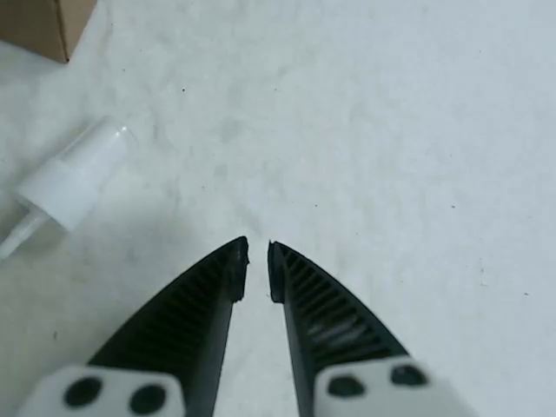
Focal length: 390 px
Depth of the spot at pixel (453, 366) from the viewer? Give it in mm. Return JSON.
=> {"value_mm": 192}
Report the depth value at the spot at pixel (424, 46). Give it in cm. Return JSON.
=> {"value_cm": 24.9}
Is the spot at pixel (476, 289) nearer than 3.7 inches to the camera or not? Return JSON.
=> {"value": false}
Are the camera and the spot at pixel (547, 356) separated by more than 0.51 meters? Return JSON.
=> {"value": false}
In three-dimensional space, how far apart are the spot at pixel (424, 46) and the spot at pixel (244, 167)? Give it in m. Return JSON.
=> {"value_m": 0.152}
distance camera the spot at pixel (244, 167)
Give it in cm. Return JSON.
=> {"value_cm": 18.2}
